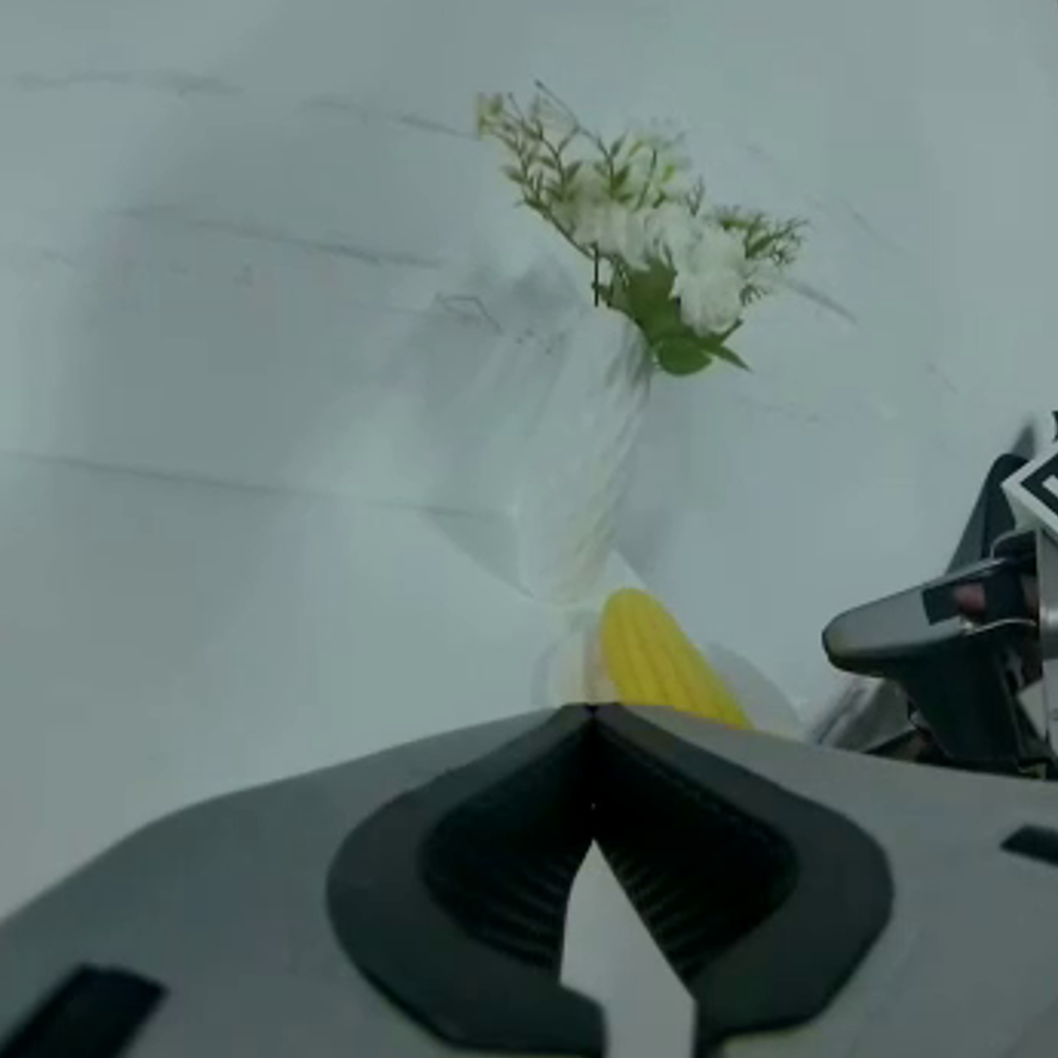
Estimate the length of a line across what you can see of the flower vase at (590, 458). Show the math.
Actual size ≈ 7.1 cm
Edge pixels: (531, 444), (630, 468)
Apparent size = √((630 − 531)² + (468 − 444)²) = 102 px
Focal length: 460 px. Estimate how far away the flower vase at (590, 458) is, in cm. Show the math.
Distance from the camera = focal length × actual size / apparent size = 460 × 7.1 / 102 = 32.0 cm
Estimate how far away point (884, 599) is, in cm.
23.0
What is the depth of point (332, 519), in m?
0.354
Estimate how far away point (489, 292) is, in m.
0.380
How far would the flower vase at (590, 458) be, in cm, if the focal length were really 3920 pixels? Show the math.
Distance from the camera = focal length × actual size / apparent size = 3920 × 7.1 / 102 = 272.9 cm
